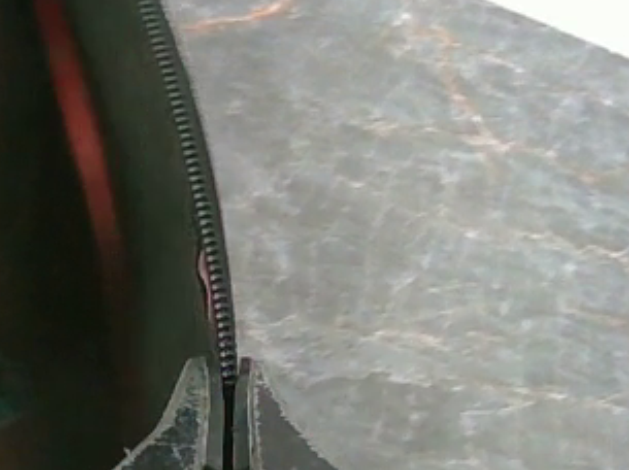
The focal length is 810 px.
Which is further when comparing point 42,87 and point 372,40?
point 372,40

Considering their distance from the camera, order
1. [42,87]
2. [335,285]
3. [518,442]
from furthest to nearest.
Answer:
[335,285], [518,442], [42,87]

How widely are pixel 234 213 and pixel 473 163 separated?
0.458 feet

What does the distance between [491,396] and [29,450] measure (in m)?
0.271

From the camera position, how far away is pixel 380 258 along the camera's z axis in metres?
0.440

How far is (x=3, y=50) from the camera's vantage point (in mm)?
190

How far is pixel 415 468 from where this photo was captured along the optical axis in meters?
0.391

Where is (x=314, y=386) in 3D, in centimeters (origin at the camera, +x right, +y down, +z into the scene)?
(-0.1, 7.7, 40.6)

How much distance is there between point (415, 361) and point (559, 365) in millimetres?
73

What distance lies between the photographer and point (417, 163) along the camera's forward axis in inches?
18.45

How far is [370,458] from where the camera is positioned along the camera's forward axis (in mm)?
392

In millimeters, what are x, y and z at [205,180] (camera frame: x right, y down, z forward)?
(-19, -9, 138)

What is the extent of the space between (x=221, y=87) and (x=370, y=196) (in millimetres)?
113

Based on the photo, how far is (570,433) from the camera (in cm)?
40.4

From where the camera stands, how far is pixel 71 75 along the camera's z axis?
0.189 m

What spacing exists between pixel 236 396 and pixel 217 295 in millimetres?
18

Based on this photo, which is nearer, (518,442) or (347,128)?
(518,442)

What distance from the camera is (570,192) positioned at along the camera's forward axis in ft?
1.529

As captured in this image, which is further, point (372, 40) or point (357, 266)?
point (372, 40)

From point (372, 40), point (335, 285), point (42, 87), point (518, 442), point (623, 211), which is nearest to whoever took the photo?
point (42, 87)

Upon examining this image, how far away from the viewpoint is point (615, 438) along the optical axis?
405 millimetres

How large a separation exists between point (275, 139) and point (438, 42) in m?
0.123

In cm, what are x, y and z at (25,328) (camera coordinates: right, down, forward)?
(-7.2, 2.3, 19.4)
